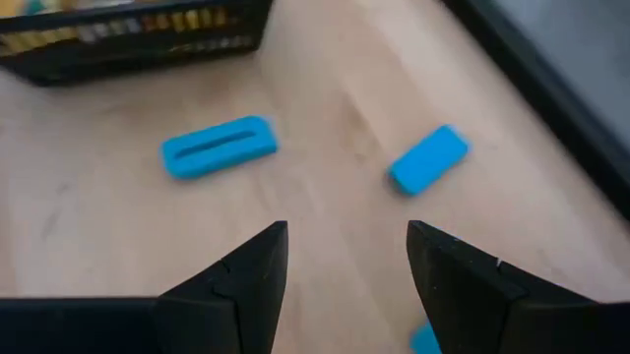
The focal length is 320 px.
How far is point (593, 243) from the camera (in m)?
0.185
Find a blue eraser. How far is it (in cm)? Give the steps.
Position in the image: (204, 151)
Opposite edges: (164, 163), (272, 132)
Size in the image = sqrt((272 - 164)^2 + (163 - 132)^2) = 112 px
Actual size: about 5.8 cm
Depth = focal length * actual size / size in the image = 320 * 5.8 / 112 = 16.6 cm
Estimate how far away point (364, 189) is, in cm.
18.2
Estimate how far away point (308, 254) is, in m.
0.164
